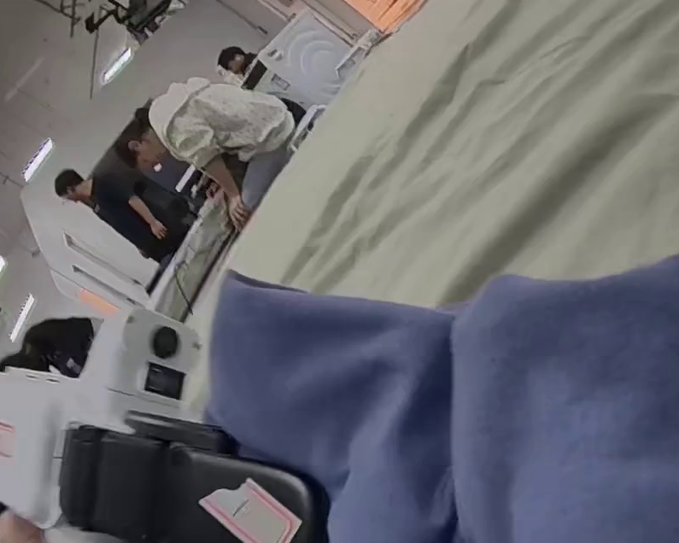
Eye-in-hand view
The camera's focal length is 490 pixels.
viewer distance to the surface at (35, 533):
19.5 cm
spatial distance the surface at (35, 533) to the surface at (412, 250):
24.3 cm
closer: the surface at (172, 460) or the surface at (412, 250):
The surface at (172, 460)
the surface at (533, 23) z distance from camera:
32.0 cm
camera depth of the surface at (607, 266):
12.6 cm
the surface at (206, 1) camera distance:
762.2 cm
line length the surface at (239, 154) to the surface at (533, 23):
170.4 cm
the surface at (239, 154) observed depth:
191.3 cm
